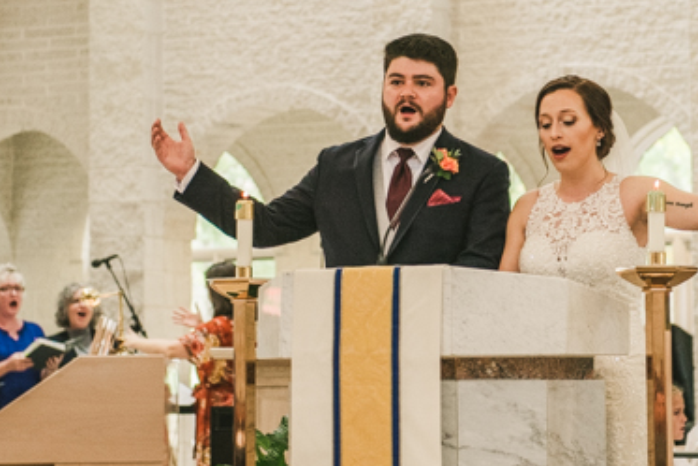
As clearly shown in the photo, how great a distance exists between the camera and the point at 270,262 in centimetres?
1628

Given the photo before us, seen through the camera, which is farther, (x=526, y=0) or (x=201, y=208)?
(x=526, y=0)

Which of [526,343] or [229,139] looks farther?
[229,139]

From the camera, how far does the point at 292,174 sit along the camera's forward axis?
1544 cm

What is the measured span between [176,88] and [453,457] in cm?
922

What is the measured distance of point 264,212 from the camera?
392cm

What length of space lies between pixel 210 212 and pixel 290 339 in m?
0.55

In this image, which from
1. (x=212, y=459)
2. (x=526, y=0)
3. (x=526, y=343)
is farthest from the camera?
(x=526, y=0)

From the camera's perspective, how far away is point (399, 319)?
3.27 meters

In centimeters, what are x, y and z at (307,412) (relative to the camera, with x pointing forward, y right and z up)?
(336, -8, -34)

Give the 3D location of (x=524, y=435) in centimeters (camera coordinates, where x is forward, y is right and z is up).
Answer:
(322, 32, -37)

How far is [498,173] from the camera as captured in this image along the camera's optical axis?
377cm

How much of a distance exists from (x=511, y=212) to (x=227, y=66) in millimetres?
8350

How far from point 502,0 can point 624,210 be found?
776 centimetres

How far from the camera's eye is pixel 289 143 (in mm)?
15423

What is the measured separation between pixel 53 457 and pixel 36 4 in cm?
727

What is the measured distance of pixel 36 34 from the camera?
1291cm

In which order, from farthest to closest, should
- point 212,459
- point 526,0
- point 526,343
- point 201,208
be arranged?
point 526,0 > point 212,459 > point 201,208 > point 526,343

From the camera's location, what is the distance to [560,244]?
152 inches

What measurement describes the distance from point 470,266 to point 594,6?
7727 millimetres

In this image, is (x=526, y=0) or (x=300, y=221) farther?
(x=526, y=0)

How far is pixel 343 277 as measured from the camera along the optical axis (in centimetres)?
336

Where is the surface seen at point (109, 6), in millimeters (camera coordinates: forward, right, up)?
(12294, -1672, 1583)
